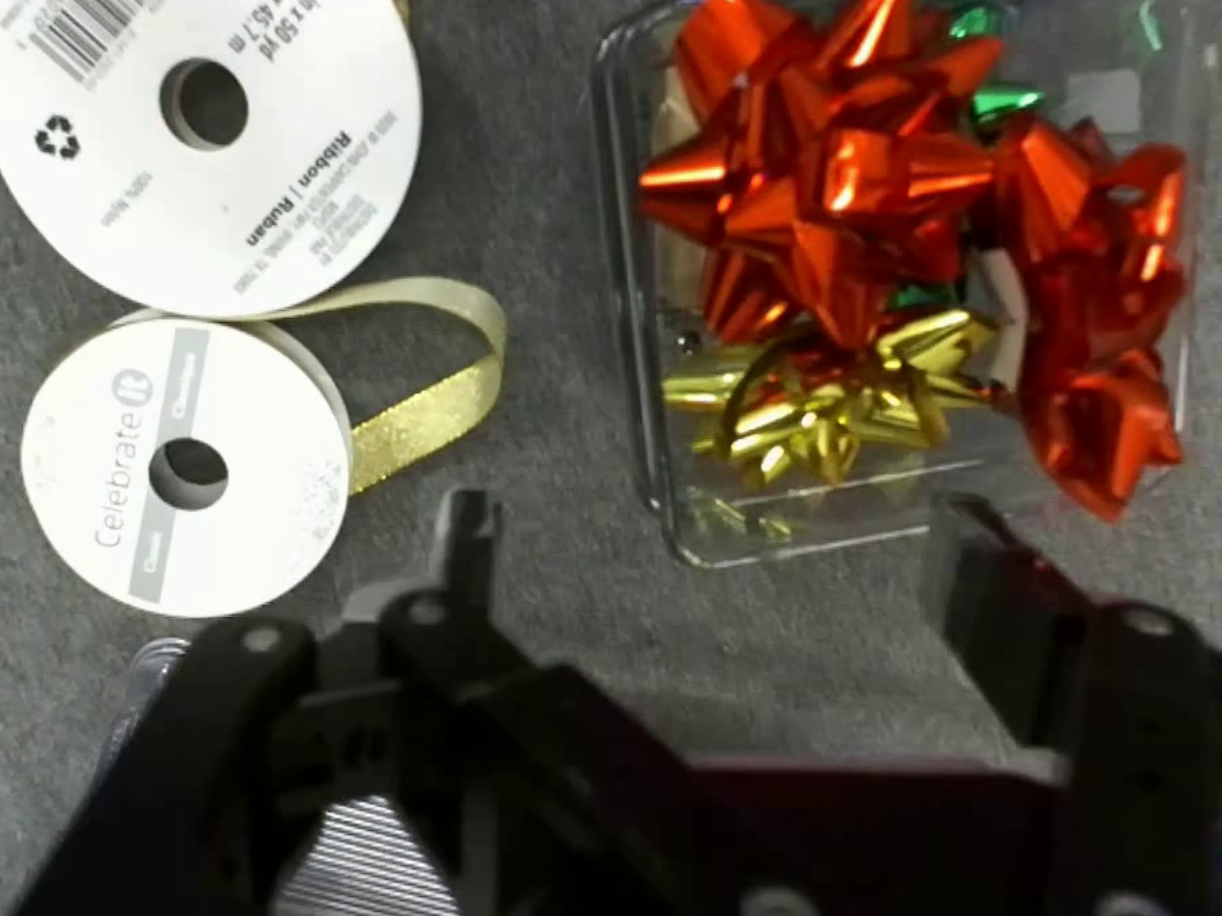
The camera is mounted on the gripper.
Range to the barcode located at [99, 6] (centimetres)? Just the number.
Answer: 21.8
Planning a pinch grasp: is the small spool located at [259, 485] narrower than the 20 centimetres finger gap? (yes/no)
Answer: Yes
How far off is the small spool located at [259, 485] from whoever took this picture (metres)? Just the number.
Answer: 0.258
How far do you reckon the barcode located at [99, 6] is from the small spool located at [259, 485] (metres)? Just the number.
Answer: 0.118
